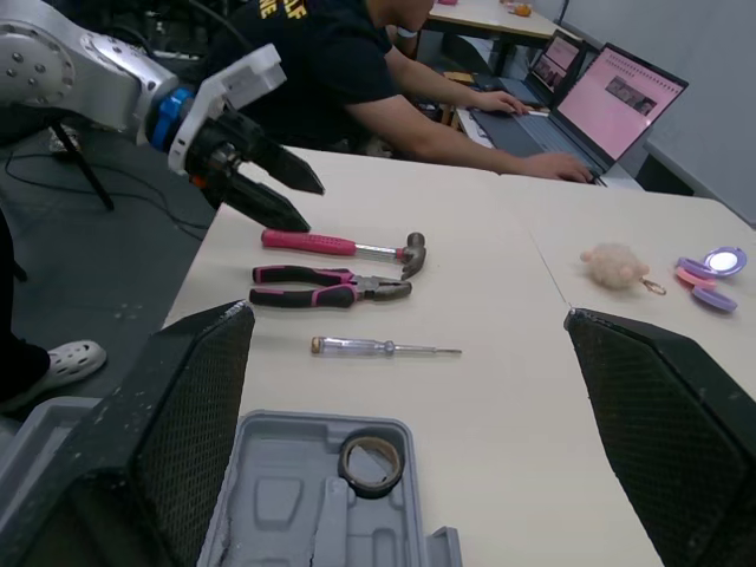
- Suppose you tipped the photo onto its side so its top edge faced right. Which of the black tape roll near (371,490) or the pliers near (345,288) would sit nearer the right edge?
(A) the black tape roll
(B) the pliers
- (B) the pliers
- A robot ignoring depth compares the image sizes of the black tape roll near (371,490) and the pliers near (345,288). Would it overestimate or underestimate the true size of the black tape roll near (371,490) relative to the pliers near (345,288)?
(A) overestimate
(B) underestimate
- (A) overestimate
